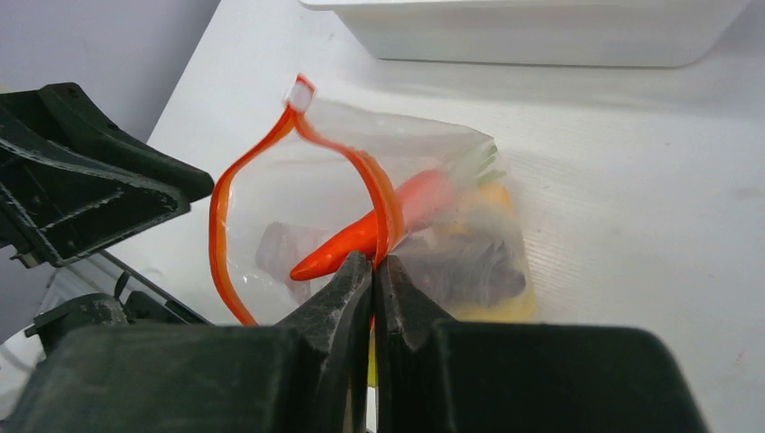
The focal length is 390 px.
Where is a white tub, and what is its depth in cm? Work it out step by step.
Location: (541, 36)
Edge pixels: (353, 33), (722, 33)
Size in the image = 722 − 353 = 369 px
Real size ≈ 35.4 cm
Depth = focal length × real size / size in the image = 390 × 35.4 / 369 = 37.4 cm
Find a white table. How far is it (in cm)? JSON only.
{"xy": [631, 180], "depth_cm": 37.3}
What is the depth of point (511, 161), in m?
0.421
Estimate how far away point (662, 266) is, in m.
0.346
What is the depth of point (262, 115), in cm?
57.5
